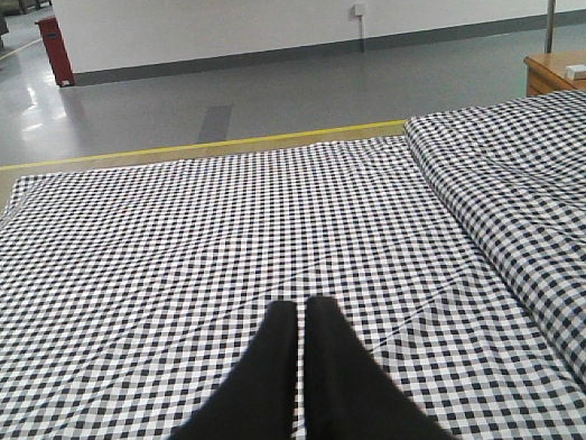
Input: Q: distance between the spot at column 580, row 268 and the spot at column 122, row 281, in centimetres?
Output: About 74.8 centimetres apart.
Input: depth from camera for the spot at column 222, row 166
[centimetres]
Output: I'd say 145.2 centimetres.
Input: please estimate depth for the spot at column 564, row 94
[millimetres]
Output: The spot at column 564, row 94 sits about 1326 millimetres away.
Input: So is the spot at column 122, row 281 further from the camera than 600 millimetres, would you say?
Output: yes
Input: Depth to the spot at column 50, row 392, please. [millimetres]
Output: 785 millimetres.
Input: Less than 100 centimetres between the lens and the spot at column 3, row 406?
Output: yes
